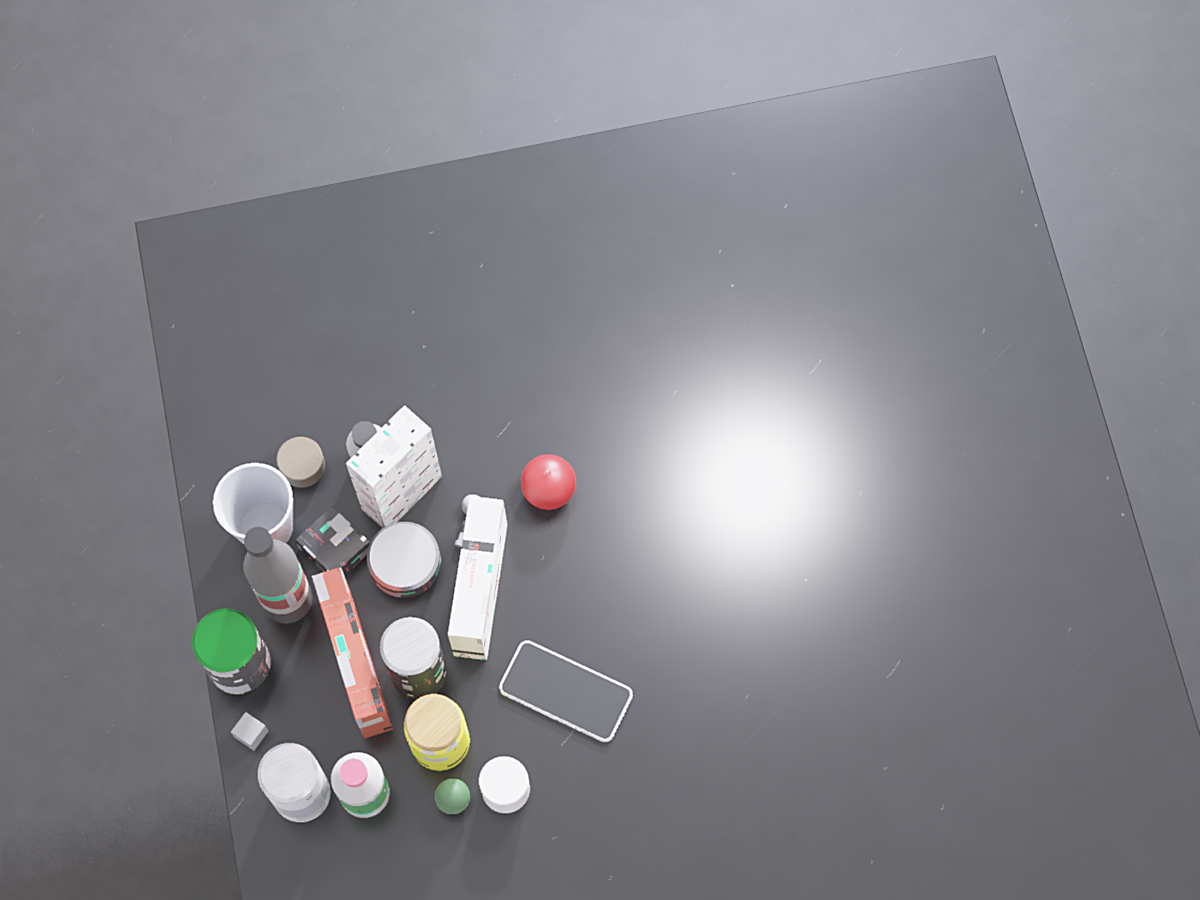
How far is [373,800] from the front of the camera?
262.8 centimetres

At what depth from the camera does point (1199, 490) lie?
3510 mm

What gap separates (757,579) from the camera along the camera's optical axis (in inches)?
109.39

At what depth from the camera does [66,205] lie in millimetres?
3694

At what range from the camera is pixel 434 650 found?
103.50 inches

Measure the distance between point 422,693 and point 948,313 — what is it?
2.606 feet

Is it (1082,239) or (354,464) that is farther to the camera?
(1082,239)

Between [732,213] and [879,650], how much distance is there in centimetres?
58.5

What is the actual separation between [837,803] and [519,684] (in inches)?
15.34

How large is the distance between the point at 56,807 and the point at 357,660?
3.018ft

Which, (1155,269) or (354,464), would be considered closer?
(354,464)

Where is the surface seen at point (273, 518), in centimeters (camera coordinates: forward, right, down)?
(280.8, -38.9, 8.2)

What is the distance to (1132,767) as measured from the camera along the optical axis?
2.697m

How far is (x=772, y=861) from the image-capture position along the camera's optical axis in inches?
104.98

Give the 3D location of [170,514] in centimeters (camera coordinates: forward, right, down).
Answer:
(352.0, -64.1, 9.6)

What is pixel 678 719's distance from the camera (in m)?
2.723

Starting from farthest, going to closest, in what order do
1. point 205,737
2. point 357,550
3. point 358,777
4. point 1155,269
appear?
point 1155,269 > point 205,737 > point 357,550 > point 358,777
